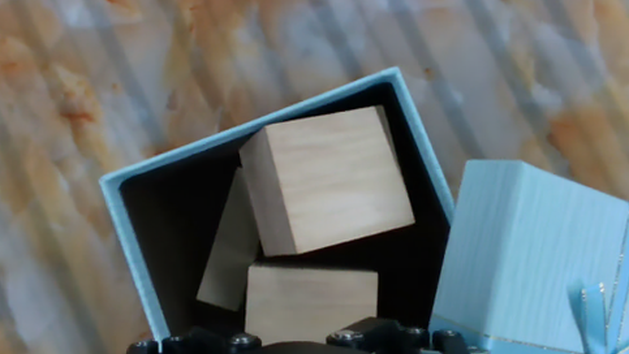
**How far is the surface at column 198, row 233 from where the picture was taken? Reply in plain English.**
Around 12.6 in.

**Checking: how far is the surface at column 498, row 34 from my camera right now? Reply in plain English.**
It's roughly 13.4 in from the lens.

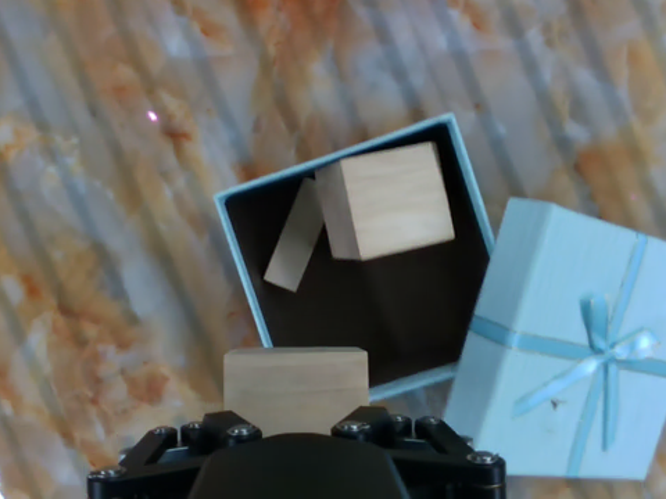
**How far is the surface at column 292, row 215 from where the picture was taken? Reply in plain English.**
Around 16.5 in.

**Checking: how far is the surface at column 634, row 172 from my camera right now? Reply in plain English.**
It's roughly 16.8 in from the lens.

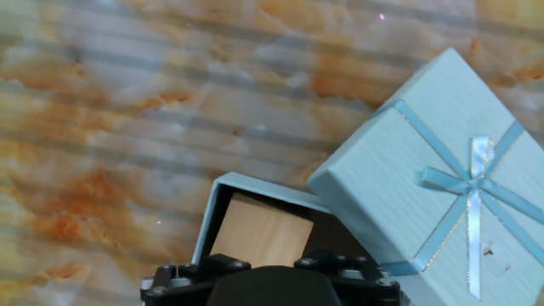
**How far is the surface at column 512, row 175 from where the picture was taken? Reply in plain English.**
Around 10.4 in.

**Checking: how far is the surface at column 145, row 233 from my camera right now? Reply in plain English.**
It's roughly 12.7 in from the lens.

